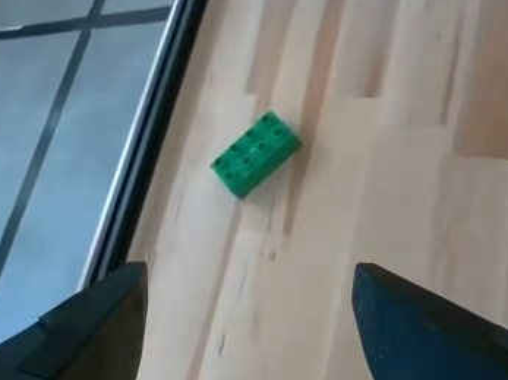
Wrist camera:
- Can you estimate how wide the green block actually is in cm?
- Approximately 3.6 centimeters
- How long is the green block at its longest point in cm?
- Approximately 6.5 centimeters
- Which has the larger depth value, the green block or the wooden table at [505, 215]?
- The green block
